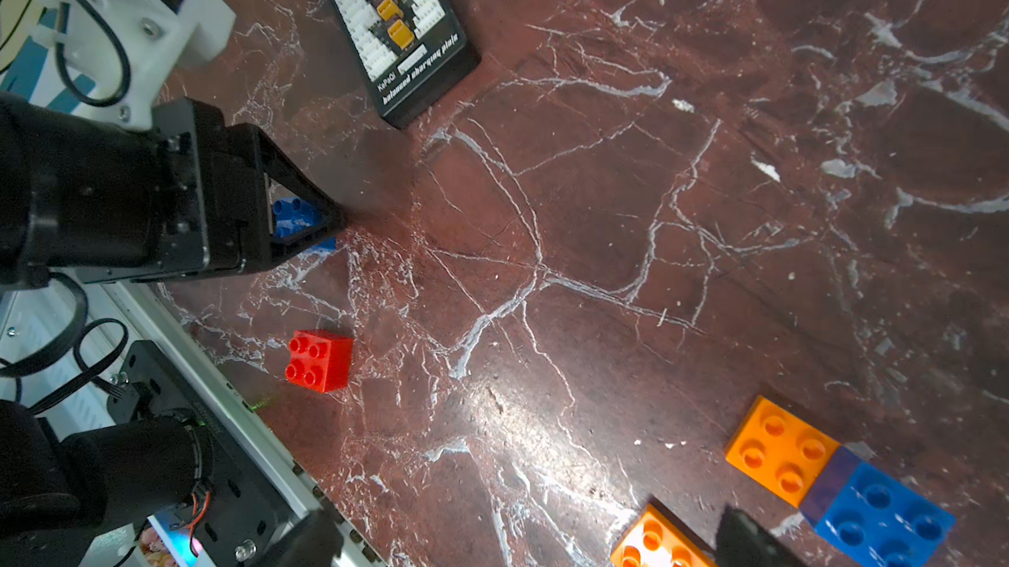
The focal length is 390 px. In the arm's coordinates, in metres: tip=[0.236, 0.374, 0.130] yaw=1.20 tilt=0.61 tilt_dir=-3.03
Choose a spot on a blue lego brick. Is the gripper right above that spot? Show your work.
Blue lego brick: pixel (883, 523)
Going straight down, the gripper lands at: (595, 424)
Error right in the picture ≈ 0.109 m
Error up in the picture ≈ -0.019 m
Picture right, in the arm's axes = (cos(yaw), sin(yaw)) = (cos(1.20), sin(1.20)) = (0.362, 0.932)
Picture up, in the arm's axes = (-sin(yaw), cos(yaw)) = (-0.932, 0.362)
Move = error right × picture right + error up × picture up = 0.109 × (0.362, 0.932) + (-0.019) × (-0.932, 0.362) = (0.057, 0.095) m
New position = tip + move = (0.236, 0.374) + (0.057, 0.095) = (0.293, 0.469) m
Length of the move = √(0.057² + 0.095²) = 0.111 m
Lined up (within 0.02 m)? 0.111 ≥ 0.02, so no
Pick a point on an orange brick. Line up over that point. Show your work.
Orange brick: pixel (778, 448)
Going straight down, the gripper lands at: (595, 424)
Error right in the picture ≈ 0.082 m
Error up in the picture ≈ 0.000 m
Picture right, in the arm's axes = (cos(yaw), sin(yaw)) = (cos(1.20), sin(1.20)) = (0.362, 0.932)
Picture up, in the arm's axes = (-sin(yaw), cos(yaw)) = (-0.932, 0.362)
Move = error right × picture right + error up × picture up = 0.082 × (0.362, 0.932) + 0.000 × (-0.932, 0.362) = (0.030, 0.076) m
New position = tip + move = (0.236, 0.374) + (0.030, 0.076) = (0.266, 0.450) m
Length of the move = √(0.030² + 0.076²) = 0.082 m
Already lined up (within 0.02 m)? 0.082 ≥ 0.02, so no
